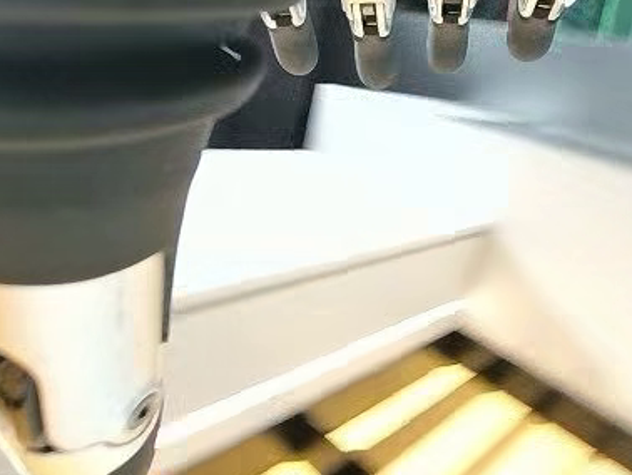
| the surface at (59, 250)–the surface at (114, 350) distance | 2.6 centimeters. |
| the surface at (62, 30) camera range | 6.5 centimeters. |
| viewer distance to the surface at (168, 4) | 6.4 centimeters. |
| the surface at (74, 201) depth (from camera) | 8.4 centimeters. |
| camera depth of the surface at (114, 350) | 10.7 centimeters. |
| deeper object, the surface at (59, 250) vs the surface at (39, 116) | The surface at (59, 250). |
| 3D dist the surface at (62, 30) to the surface at (74, 201) | 2.7 centimeters. |
